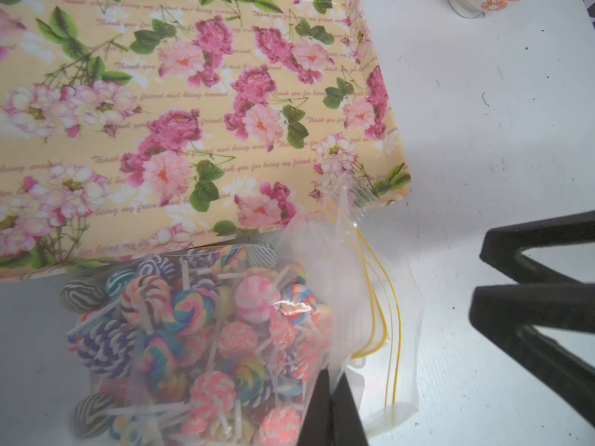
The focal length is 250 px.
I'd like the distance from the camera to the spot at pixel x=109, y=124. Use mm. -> 188
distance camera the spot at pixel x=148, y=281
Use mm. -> 148
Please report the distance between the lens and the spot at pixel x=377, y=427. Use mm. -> 185
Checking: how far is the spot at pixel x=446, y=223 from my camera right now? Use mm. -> 240
